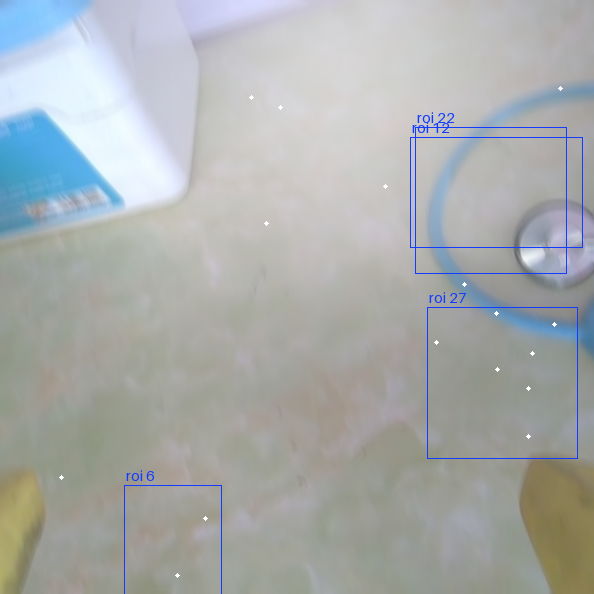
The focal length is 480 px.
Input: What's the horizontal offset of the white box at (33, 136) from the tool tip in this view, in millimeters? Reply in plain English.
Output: Probably 160 mm to the left.
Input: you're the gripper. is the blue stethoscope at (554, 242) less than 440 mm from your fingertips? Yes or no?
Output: Yes.
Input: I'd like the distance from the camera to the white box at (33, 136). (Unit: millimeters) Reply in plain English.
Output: Looks like 318 mm.
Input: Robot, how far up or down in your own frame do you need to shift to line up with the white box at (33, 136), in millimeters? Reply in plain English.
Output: Estimate: 36 mm up.
